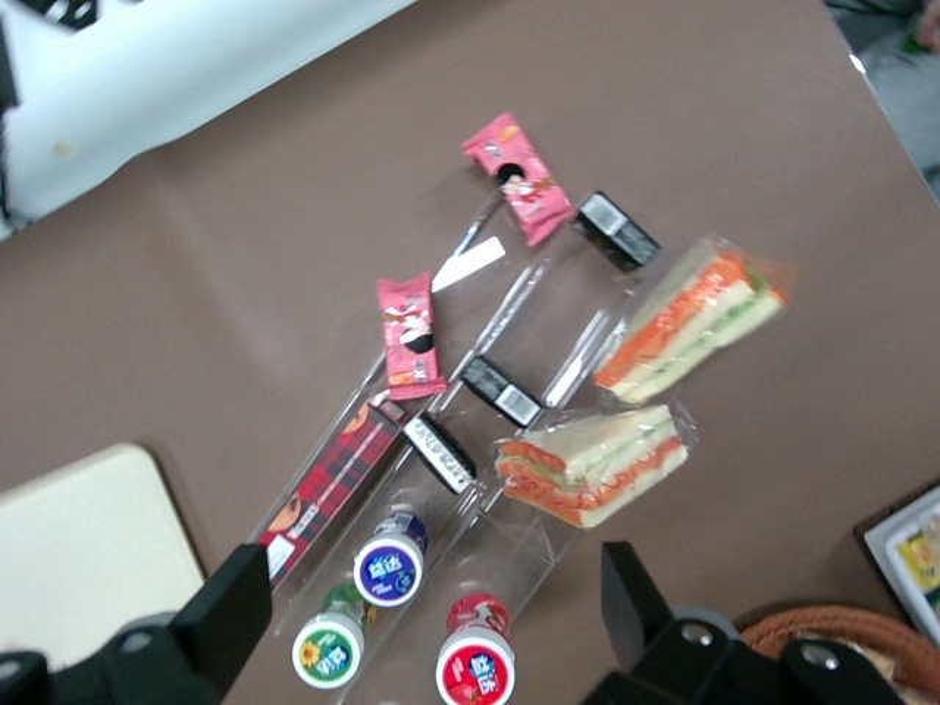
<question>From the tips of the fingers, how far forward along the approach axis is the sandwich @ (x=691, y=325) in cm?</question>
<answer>24.6 cm</answer>
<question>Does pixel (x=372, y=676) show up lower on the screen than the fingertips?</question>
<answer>yes</answer>
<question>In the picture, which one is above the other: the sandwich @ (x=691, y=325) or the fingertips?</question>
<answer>the sandwich @ (x=691, y=325)</answer>
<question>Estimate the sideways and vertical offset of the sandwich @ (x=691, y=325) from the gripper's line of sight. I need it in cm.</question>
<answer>right: 15.8 cm, up: 4.2 cm</answer>
